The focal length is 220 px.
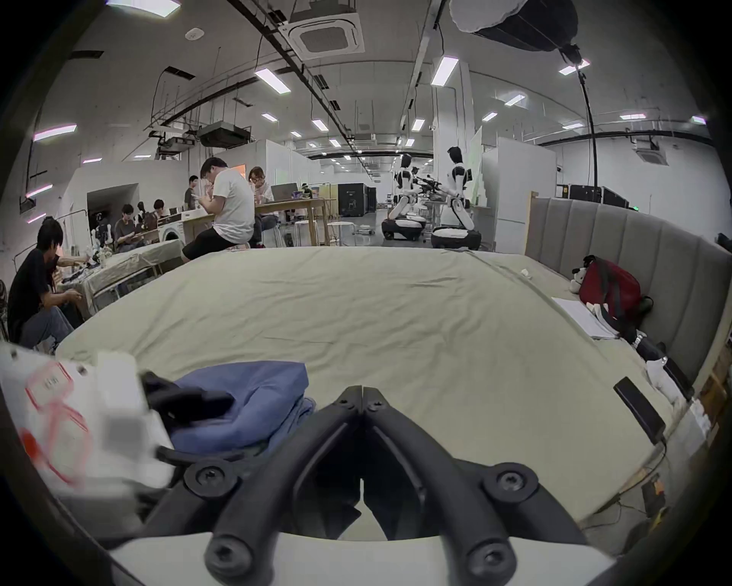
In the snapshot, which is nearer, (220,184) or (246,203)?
(220,184)

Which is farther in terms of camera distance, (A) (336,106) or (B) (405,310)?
(A) (336,106)

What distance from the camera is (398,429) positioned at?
7.1 centimetres

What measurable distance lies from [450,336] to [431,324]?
0.051m

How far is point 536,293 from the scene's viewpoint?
0.555 meters

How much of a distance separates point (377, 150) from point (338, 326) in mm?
8837

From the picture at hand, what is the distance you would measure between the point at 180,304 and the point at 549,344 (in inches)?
38.08

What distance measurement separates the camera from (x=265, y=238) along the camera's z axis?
2800 mm

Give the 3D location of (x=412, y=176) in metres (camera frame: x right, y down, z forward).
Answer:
(0.796, -1.996, 3.306)

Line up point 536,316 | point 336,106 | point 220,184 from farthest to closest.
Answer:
point 336,106, point 220,184, point 536,316

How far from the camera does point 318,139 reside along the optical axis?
22.812 feet

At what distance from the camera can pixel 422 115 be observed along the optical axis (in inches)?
208.53

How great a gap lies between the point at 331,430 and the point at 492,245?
3.440 metres

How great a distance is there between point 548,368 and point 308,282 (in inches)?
25.28

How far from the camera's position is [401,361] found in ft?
1.095

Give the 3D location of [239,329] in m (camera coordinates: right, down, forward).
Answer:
(-0.271, 0.077, 0.412)

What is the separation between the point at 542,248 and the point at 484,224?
2.618 meters

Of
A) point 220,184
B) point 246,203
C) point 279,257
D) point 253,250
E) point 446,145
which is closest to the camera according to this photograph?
point 279,257

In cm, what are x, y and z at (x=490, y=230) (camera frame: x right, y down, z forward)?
(189.1, -94.9, 285.7)

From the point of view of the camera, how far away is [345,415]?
8.2 centimetres

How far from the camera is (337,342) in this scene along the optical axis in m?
0.382

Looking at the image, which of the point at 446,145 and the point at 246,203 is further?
the point at 446,145

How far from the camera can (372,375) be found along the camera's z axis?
1.013 ft
